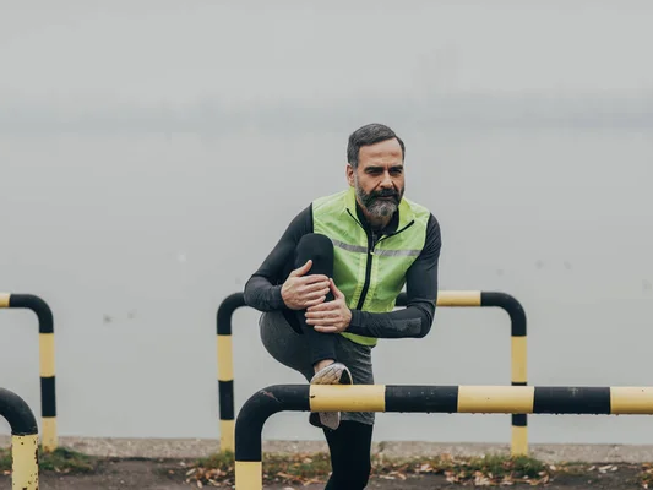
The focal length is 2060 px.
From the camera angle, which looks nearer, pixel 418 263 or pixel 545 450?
pixel 418 263

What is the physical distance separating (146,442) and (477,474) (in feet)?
7.67

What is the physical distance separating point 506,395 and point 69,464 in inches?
219

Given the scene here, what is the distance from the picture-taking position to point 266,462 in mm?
11964

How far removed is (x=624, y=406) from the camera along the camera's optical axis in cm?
670

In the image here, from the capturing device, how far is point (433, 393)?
672 cm

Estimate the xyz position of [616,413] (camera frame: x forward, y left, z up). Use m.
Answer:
(6.79, -0.96, -0.55)

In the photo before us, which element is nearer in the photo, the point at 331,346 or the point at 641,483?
the point at 331,346

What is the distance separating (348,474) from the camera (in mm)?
8202

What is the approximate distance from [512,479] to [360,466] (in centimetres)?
332

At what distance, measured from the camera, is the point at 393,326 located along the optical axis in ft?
25.6

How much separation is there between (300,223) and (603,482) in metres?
3.96

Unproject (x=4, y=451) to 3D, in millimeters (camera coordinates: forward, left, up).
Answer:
(12339, 1929, -1236)

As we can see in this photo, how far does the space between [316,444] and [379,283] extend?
476 centimetres

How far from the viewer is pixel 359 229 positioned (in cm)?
804

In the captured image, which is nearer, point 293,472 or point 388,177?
point 388,177

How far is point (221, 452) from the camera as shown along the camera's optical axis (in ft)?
38.9

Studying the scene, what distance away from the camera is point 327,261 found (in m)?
7.64

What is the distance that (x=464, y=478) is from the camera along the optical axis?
11.5 meters

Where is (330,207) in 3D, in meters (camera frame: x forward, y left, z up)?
(8.06, -0.01, 0.15)

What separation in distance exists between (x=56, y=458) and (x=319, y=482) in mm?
1612
